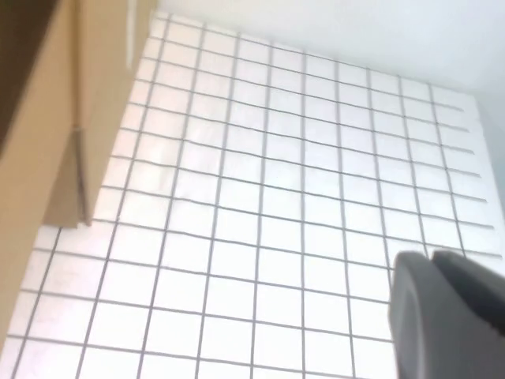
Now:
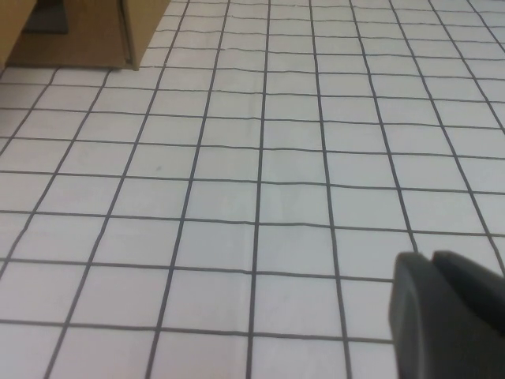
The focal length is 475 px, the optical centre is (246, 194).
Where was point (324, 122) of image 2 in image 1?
[257, 324]
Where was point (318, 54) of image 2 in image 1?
[262, 217]
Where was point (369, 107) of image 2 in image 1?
[297, 304]
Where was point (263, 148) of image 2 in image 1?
[201, 357]
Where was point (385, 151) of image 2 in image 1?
[301, 369]
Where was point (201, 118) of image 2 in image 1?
[149, 308]
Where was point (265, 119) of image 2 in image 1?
[206, 315]
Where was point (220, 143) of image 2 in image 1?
[163, 348]
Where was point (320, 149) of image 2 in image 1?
[249, 362]
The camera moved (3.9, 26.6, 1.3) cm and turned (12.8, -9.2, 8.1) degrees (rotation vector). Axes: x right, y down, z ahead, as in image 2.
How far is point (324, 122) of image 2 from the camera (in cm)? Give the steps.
In image 1: (257, 324)
Lens distortion: small
Without the rotation = (257, 324) rotated by (-12.8, 9.2, -8.1) degrees = (368, 443)
Parallax in y = 443 - 122 = 321 px
Pixels from centre = 443 - 194 = 249 px
Depth = (focal length * move down - pixels from centre * move ahead) / parallax = (475 * 26.6 - 249 * 1.3) / 321 = (12635 - 323.7) / 321 = 12311.3 / 321 = 38.4 cm
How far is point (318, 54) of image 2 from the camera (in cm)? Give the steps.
In image 1: (262, 217)
Lens distortion: small
Without the rotation = (262, 217) rotated by (-12.8, 9.2, -8.1) degrees = (353, 319)
Parallax in y = 319 - 54 = 265 px
Pixels from centre = 319 - 194 = 125 px
Depth = (focal length * move down - pixels from centre * move ahead) / parallax = (475 * 26.6 - 125 * 1.3) / 265 = (12635 - 162.5) / 265 = 12472.5 / 265 = 47.1 cm
